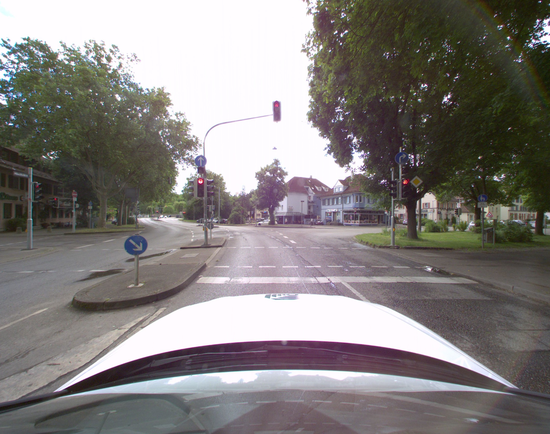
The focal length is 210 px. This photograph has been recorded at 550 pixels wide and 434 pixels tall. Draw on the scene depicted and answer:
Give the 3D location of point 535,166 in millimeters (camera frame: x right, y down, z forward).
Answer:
(16988, -3228, 13644)

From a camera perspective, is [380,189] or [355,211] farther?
[355,211]

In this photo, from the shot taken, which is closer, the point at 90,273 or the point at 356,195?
the point at 90,273

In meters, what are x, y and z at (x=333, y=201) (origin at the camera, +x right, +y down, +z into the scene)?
(13.35, -3.56, 50.45)

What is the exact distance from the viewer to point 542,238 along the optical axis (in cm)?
1622

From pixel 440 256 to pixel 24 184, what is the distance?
38991 millimetres

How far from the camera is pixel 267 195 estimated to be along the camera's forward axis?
36.5 metres

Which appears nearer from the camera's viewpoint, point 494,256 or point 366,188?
point 494,256

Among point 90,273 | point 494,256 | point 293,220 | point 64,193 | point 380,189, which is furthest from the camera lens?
point 293,220

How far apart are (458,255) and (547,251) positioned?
6.10 m

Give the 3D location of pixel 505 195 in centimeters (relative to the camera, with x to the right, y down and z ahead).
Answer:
(2808, -248, 2550)

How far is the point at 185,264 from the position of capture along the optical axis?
19.7ft

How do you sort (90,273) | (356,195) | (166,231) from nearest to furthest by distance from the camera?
(90,273) → (166,231) → (356,195)

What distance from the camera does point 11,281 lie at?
5235 mm

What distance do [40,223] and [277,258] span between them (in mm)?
35449

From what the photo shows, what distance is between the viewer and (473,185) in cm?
2289

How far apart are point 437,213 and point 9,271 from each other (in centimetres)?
6349

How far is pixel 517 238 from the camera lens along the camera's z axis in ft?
47.1

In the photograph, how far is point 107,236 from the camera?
18.1 metres

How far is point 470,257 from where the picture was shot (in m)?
8.19

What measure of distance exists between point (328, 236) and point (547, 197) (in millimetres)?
17897

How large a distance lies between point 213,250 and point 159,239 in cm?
743

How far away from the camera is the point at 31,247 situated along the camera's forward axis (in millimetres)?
11425
